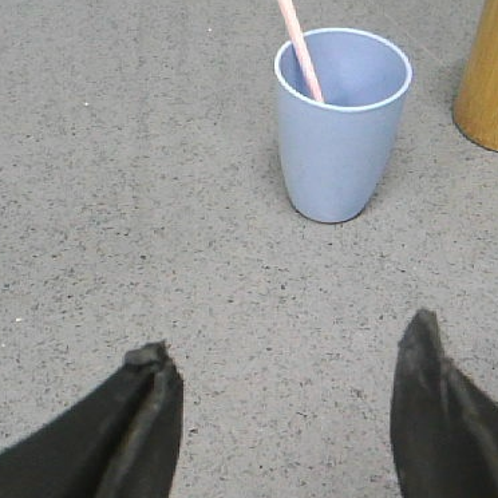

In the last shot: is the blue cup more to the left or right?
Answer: Right
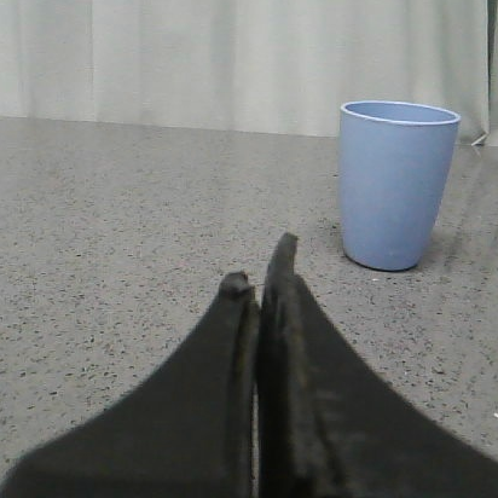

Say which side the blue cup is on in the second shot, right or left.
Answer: Right
